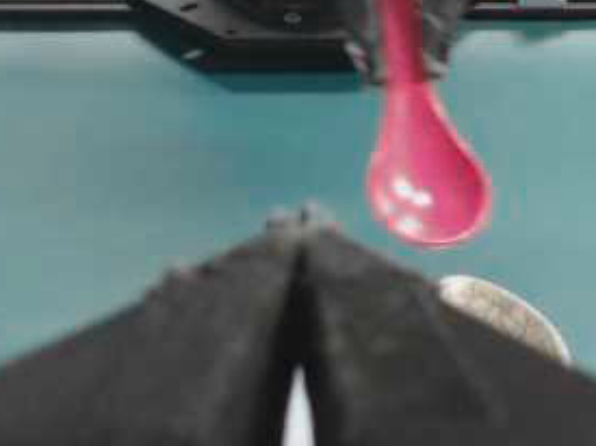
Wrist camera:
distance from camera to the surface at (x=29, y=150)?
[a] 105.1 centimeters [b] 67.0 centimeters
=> b
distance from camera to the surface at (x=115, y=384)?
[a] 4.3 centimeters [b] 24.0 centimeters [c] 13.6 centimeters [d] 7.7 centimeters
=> d
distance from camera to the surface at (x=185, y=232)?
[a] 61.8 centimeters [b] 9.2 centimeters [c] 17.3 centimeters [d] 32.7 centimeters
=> a
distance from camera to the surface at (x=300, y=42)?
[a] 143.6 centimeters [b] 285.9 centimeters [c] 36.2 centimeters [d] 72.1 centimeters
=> d
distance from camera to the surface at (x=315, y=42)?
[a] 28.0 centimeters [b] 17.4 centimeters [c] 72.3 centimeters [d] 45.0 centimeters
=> c
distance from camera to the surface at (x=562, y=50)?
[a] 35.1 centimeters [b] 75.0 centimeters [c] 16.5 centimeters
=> b
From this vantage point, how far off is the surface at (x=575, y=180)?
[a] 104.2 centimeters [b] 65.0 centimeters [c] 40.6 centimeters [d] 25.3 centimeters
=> b
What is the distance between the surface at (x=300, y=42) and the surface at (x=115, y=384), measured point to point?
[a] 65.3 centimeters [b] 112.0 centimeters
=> a
